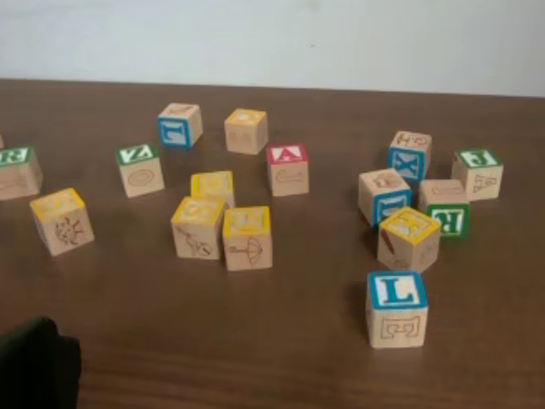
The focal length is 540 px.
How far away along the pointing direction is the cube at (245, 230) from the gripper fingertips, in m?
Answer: 0.229m
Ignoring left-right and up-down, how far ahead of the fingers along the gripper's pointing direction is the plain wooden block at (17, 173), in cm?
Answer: 31.3cm
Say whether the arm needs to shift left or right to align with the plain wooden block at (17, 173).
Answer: left
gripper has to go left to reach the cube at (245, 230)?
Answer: yep
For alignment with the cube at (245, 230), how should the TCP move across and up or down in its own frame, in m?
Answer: left: 0.056m; down: 0.122m
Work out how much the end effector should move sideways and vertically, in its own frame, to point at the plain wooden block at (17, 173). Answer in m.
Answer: left: 0.253m; down: 0.124m
